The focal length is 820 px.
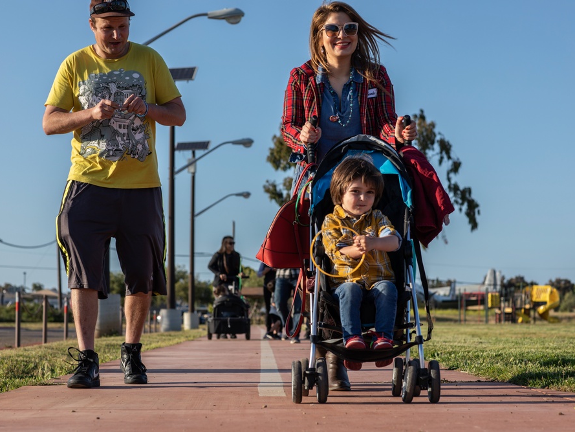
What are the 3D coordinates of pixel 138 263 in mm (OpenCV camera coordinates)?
(-986, 313, 5434)

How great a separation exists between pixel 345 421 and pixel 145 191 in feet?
7.93

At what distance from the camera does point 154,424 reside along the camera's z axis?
3503 mm

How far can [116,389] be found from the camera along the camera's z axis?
500 cm

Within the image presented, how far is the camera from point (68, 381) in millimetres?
5090

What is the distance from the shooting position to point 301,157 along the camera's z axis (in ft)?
17.8

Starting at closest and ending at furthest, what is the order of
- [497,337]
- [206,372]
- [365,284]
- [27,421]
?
[27,421] → [365,284] → [206,372] → [497,337]

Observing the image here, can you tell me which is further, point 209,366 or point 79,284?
point 209,366

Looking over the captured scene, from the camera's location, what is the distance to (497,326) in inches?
1067

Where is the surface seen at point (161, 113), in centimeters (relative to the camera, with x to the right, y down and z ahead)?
(-84, -68, 544)

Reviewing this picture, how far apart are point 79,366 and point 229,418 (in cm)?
175

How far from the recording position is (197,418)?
3.69 m

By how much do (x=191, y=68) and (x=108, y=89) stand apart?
18756mm

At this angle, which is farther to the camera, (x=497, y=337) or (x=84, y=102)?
(x=497, y=337)

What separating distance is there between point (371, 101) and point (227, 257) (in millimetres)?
10529

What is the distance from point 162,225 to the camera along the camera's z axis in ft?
18.6

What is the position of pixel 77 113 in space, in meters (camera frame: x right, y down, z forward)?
(-1.33, -0.65, 5.20)

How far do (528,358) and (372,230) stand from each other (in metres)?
3.11

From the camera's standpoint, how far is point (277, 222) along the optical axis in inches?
197

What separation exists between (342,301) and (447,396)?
865mm

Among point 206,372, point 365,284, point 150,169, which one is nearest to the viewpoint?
point 365,284

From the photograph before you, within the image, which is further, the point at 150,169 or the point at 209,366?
the point at 209,366

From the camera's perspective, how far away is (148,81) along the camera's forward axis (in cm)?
555
